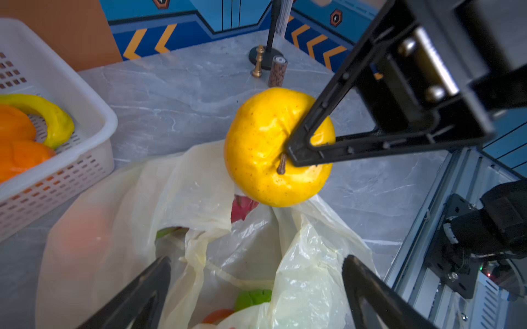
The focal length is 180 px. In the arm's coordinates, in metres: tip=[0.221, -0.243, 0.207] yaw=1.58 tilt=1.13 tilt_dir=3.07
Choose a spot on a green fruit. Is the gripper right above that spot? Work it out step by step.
Green fruit: pixel (252, 296)
Going straight down, the gripper lands at: (232, 294)
Error right in the picture ~ 0.024 m
Error up in the picture ~ -0.003 m
Picture right, in the arm's axes = (cos(yaw), sin(yaw)) = (cos(1.58), sin(1.58)) = (-0.009, 1.000)
Picture up, in the arm's axes = (-sin(yaw), cos(yaw)) = (-1.000, -0.009)
Move = error right * picture right + error up * picture up = 0.024 * (-0.009, 1.000) + (-0.003) * (-1.000, -0.009) = (0.003, 0.024) m
New position = tip + move = (0.221, -0.243) + (0.003, 0.024) = (0.224, -0.219) m
Length of the move = sqrt(0.003**2 + 0.024**2) = 0.024 m
Lined up (within 0.02 m)? 0.024 >= 0.02, so no
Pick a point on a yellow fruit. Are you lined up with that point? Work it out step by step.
Yellow fruit: pixel (268, 148)
Going straight down, the gripper lands at: (232, 294)
Error right in the picture ~ 0.001 m
Error up in the picture ~ 0.054 m
Picture right, in the arm's axes = (cos(yaw), sin(yaw)) = (cos(1.58), sin(1.58)) = (-0.009, 1.000)
Picture up, in the arm's axes = (-sin(yaw), cos(yaw)) = (-1.000, -0.009)
Move = error right * picture right + error up * picture up = 0.001 * (-0.009, 1.000) + 0.054 * (-1.000, -0.009) = (-0.054, 0.001) m
New position = tip + move = (0.221, -0.243) + (-0.054, 0.001) = (0.167, -0.242) m
Length of the move = sqrt((-0.054)**2 + 0.001**2) = 0.054 m
Lined up (within 0.02 m)? 0.054 >= 0.02, so no
